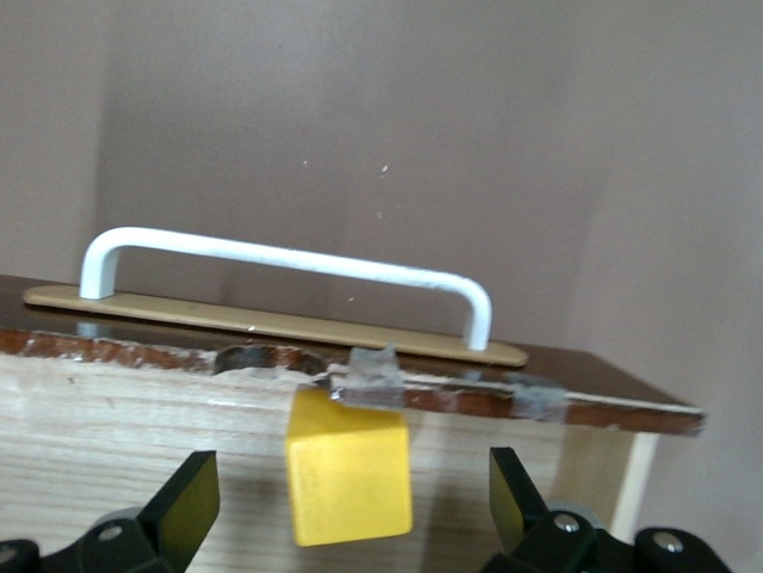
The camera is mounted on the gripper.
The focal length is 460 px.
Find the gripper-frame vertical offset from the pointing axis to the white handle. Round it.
up 3 inches
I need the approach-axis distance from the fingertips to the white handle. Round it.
approx. 1 inch
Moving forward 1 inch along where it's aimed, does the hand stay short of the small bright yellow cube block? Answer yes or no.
no
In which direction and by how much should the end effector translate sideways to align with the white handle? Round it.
left 4 inches
